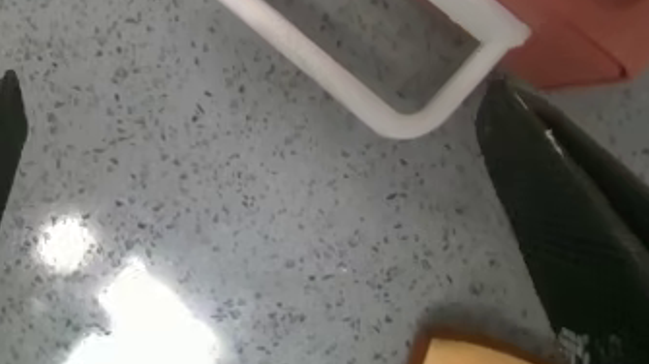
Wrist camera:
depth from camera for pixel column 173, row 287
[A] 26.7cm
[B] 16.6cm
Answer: A
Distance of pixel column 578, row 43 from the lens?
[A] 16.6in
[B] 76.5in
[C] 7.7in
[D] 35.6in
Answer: C
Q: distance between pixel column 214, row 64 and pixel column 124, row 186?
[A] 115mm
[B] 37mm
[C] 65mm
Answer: C
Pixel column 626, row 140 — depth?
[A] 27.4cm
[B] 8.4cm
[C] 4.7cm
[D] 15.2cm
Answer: A
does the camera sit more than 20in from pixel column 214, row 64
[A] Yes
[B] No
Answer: B
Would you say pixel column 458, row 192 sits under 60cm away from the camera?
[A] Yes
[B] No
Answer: A
